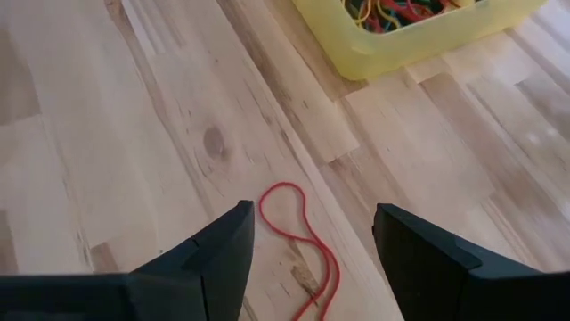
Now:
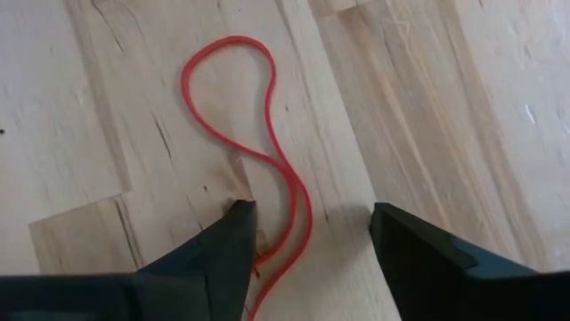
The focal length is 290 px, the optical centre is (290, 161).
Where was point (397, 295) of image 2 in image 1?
on the gripper
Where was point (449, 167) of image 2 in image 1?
hidden
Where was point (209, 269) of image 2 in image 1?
on the gripper
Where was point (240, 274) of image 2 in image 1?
on the gripper
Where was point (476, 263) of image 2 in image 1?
on the gripper
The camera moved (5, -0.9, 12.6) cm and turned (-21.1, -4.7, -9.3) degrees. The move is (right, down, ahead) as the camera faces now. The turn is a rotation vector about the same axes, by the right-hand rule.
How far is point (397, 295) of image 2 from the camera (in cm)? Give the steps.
In image 1: it moves with the camera, so can't triangulate
Depth ≈ 8.6 cm
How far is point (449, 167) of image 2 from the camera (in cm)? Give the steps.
In image 1: hidden, so can't triangulate
Depth ≈ 9.8 cm
